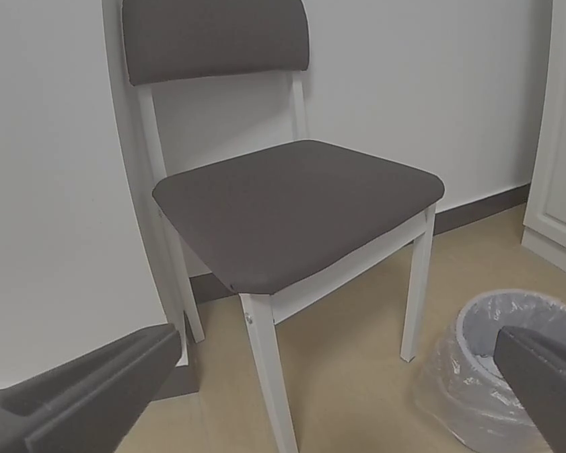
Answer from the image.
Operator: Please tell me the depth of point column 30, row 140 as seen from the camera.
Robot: ~42.8 centimetres
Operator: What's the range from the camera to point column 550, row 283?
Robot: ~85.9 centimetres
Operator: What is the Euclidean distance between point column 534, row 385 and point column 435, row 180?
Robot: ~51.2 centimetres
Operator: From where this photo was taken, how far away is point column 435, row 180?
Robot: ~52.9 centimetres
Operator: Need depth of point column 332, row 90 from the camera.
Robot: ~81.1 centimetres
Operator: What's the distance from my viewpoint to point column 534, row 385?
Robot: ~6.7 centimetres
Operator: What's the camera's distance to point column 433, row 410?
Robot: ~51.9 centimetres
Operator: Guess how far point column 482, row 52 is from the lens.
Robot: ~88.1 centimetres
